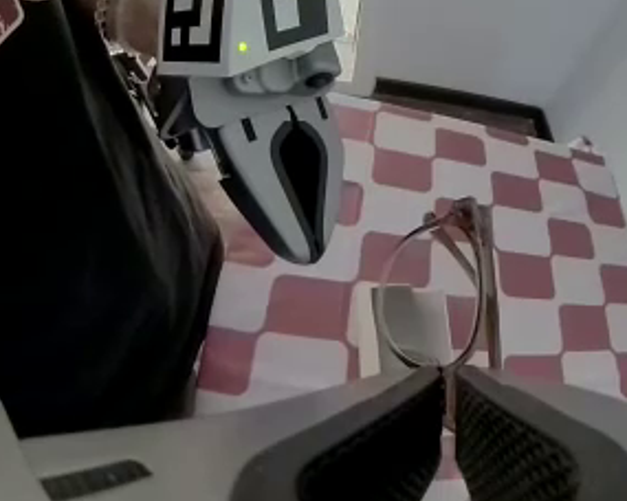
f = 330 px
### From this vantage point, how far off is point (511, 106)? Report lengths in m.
About 1.396 m.

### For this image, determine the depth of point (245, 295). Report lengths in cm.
About 38.9 cm.

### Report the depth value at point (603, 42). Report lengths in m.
About 0.851 m.

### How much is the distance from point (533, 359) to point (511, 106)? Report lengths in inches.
About 62.0 in.

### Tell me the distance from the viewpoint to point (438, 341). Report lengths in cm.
About 32.7 cm.

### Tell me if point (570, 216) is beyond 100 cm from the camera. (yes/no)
No.

